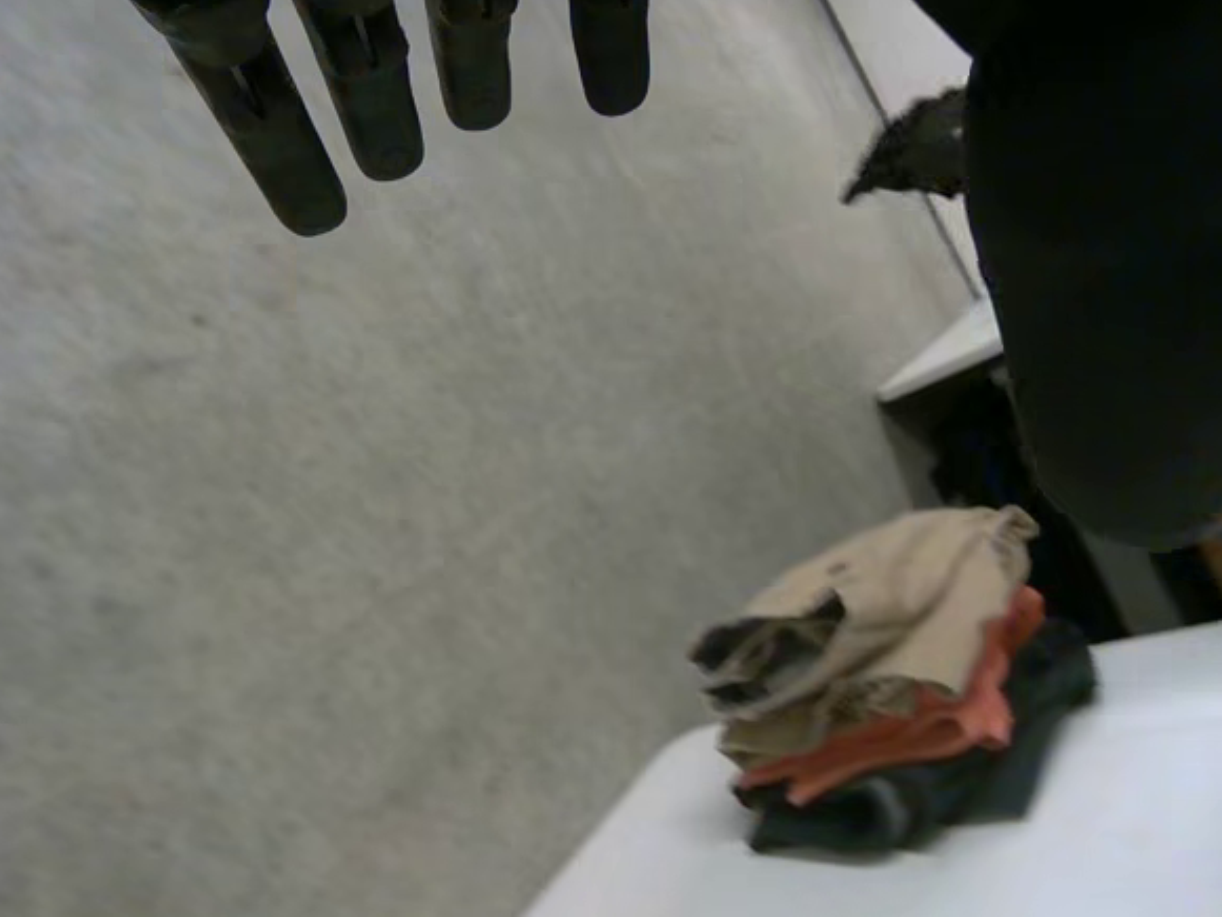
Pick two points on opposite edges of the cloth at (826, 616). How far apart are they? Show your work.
True span ≈ 21.6 cm
Edge pixels: (706, 631), (1009, 595)
Apparent span = √((1009 - 706)² + (631 - 595)²) = 305 px
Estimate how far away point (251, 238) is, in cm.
78.1
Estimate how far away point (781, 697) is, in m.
0.567
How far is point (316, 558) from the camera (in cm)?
71.1
